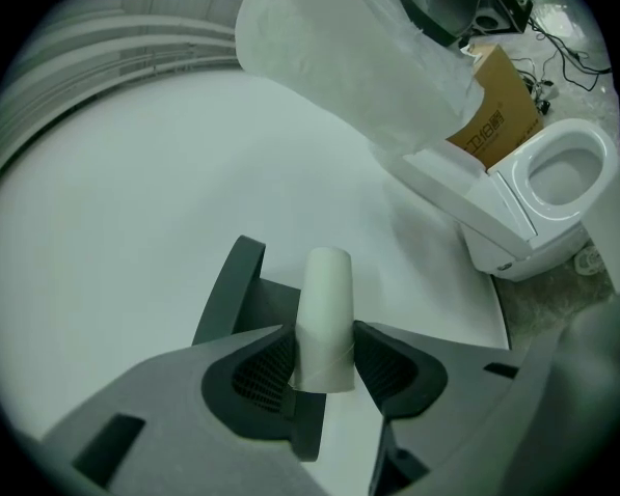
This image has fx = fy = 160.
Of the two, the spot at pixel (x=362, y=239) and the old tube seen at (x=324, y=314), which one is farther back? Format: JSON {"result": "spot at pixel (x=362, y=239)"}
Can you tell if the spot at pixel (x=376, y=187) is closer to the camera than the spot at pixel (x=321, y=126)? Format: JSON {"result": true}
Q: distance between the old tube seen at (x=324, y=314) and the spot at pixel (x=341, y=340), in cm? Format: JSON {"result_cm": 2.1}
